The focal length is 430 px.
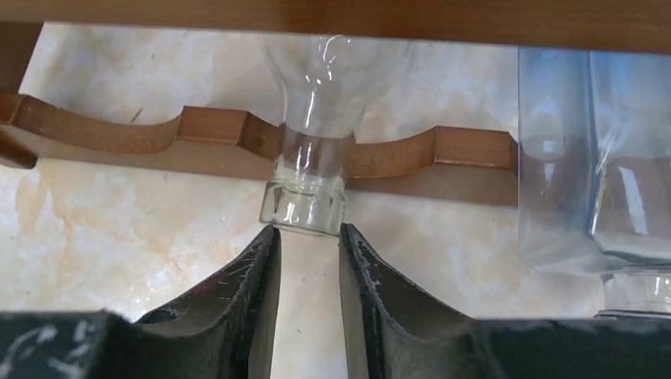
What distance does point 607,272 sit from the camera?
0.116 meters

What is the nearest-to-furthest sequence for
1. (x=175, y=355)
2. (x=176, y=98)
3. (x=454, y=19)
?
1. (x=175, y=355)
2. (x=454, y=19)
3. (x=176, y=98)

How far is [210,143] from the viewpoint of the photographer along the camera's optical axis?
0.155 m

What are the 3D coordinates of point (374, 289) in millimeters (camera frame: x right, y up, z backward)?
(8, -21, -89)

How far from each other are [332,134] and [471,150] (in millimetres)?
49

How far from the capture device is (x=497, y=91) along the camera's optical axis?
0.656 feet

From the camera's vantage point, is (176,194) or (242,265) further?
(176,194)

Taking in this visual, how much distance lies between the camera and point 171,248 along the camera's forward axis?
19.0 cm

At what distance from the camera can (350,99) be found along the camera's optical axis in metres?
0.138

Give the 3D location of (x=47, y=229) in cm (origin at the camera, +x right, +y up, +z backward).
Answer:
(-13.6, -1.9, -19.6)

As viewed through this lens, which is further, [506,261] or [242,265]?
[506,261]

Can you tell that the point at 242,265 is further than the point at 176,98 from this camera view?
No

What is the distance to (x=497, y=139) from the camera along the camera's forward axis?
5.92 inches

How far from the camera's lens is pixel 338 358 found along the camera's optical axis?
0.173 metres

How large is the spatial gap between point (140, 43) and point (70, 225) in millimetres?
100

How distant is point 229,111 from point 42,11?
8.1cm

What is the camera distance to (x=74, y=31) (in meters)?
0.226

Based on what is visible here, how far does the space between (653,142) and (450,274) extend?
9.4 centimetres

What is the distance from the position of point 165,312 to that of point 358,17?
2.44 inches

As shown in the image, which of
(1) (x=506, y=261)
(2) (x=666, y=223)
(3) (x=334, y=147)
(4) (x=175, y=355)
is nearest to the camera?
(4) (x=175, y=355)

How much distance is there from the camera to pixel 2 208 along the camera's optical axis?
7.89 inches

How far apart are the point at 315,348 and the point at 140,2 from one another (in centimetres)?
14.3

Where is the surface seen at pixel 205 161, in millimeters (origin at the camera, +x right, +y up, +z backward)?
(-53, 11, -171)
